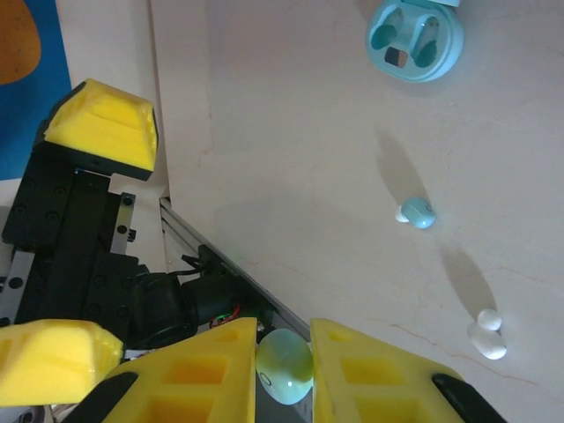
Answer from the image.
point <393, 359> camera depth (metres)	0.069
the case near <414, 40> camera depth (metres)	0.186
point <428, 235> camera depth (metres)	0.224
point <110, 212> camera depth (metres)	0.220
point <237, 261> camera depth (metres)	0.474
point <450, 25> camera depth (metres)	0.170
